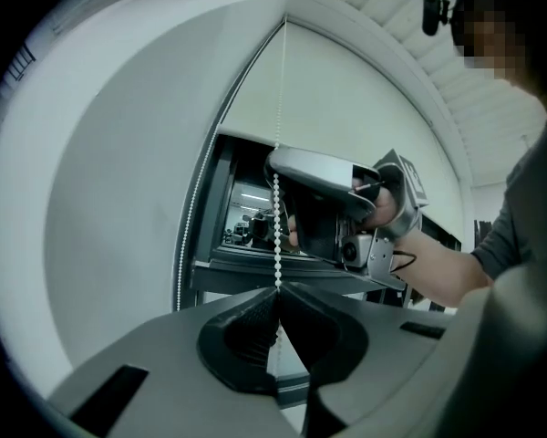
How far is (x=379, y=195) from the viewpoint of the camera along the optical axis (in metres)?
0.110

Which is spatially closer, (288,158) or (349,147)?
(288,158)

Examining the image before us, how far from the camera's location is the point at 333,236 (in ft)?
0.472

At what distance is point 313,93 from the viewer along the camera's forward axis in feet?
1.067

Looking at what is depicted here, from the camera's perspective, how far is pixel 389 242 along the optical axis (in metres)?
0.106

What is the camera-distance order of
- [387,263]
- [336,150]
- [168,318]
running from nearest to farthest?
[168,318], [387,263], [336,150]

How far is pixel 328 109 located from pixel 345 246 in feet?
1.354

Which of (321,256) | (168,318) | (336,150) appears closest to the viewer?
(168,318)

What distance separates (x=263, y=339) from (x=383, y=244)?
0.126m

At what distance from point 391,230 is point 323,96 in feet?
1.518

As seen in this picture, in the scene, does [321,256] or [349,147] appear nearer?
[321,256]

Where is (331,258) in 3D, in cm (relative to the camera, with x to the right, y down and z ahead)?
(6.4, 4.4, 14.2)

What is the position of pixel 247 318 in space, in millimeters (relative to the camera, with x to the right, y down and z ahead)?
(-14, 54, 64)

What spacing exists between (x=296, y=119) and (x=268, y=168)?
0.928 ft

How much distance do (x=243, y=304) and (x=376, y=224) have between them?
5.19 inches

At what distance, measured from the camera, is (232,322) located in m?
0.055

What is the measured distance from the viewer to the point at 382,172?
0.360 ft

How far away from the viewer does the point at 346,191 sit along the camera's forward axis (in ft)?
0.340

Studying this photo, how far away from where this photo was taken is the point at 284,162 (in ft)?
0.355

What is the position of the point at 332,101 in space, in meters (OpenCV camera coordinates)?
(0.186, -0.373, 0.338)

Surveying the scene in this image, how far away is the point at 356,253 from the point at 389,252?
0.110ft

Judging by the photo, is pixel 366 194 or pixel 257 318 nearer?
pixel 257 318

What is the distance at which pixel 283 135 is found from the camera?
0.918 feet
